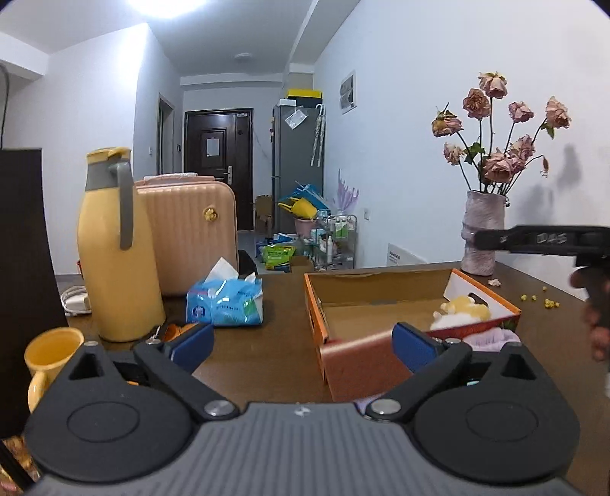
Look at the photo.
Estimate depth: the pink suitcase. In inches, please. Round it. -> 21 in
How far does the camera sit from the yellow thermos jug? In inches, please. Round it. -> 14 in
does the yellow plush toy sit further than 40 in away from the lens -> No
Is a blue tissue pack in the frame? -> Yes
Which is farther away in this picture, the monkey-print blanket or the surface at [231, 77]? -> Not in the image
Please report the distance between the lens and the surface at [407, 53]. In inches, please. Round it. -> 49 in
